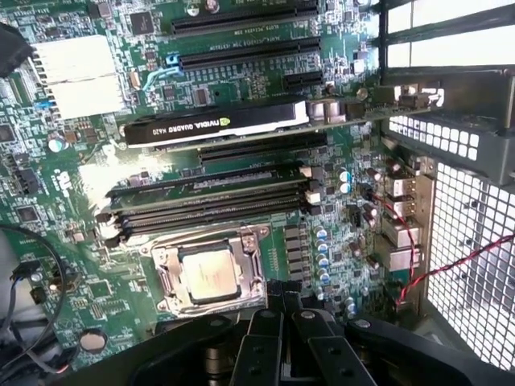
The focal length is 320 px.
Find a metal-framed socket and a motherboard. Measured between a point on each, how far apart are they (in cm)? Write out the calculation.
Metal-framed socket: at (397, 186), depth ≈ 23.3 cm
Motherboard: at (190, 144), depth ≈ 15.2 cm
Gap in the image plane ≈ 13.7 cm
Depth gap = 23.3 − 15.2 = 8.1 cm
Total distance = √(gap in the image plane² + depth gap²) = √(13.7² + 8.1²) = 15.9 cm
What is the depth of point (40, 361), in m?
0.247
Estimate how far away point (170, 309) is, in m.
0.268
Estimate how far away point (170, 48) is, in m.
0.200
